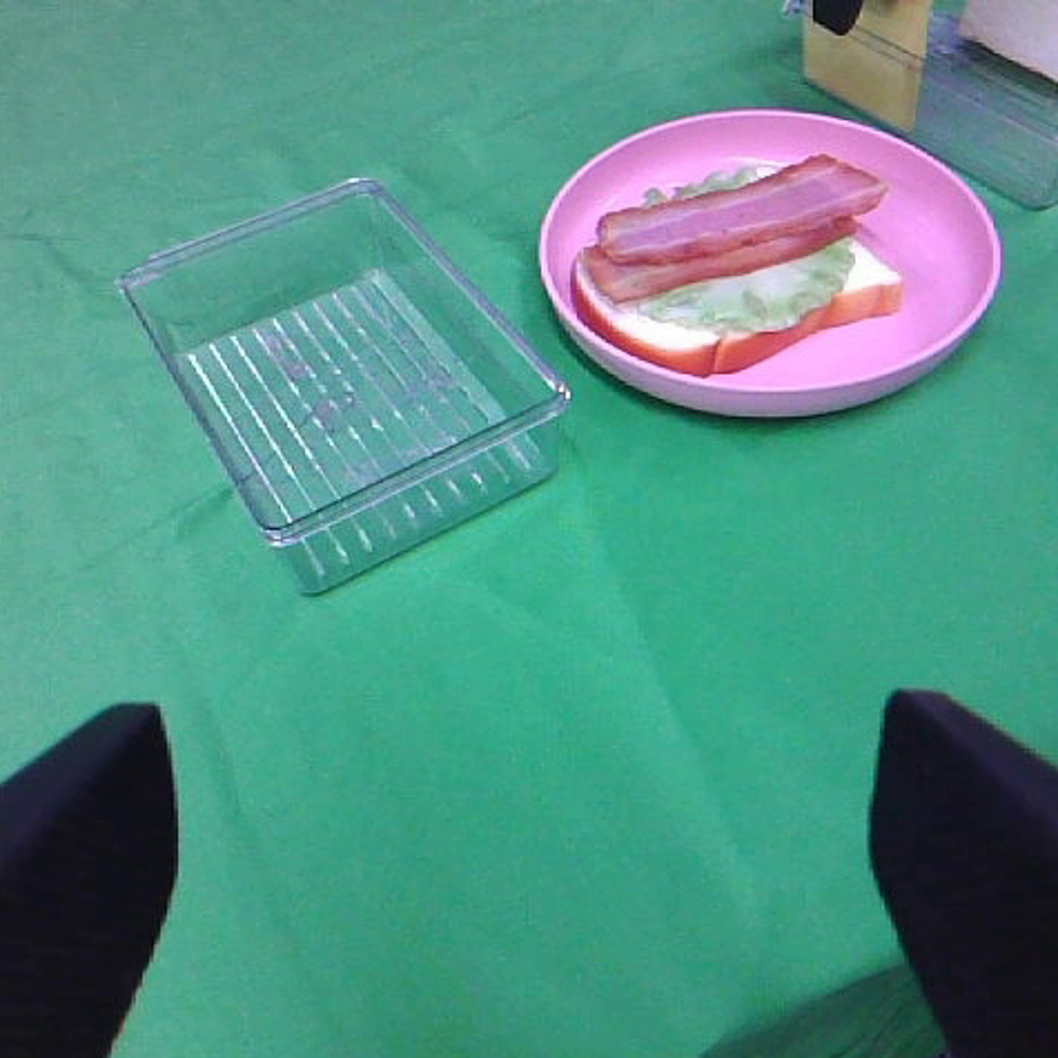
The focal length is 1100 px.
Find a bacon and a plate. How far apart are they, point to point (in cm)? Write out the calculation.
Bacon: pixel (818, 190), depth ≈ 52.8 cm
Plate: pixel (932, 228), depth ≈ 53.9 cm
Offset across the image ≈ 6.0 cm
Depth offset = 53.9 - 52.8 = 1.1 cm
Distance = √(offset across the image² + depth offset²) = √(6.0² + 1.1²) = 6.1 cm
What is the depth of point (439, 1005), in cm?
33.5
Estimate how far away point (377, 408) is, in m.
0.504
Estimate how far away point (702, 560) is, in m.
0.435
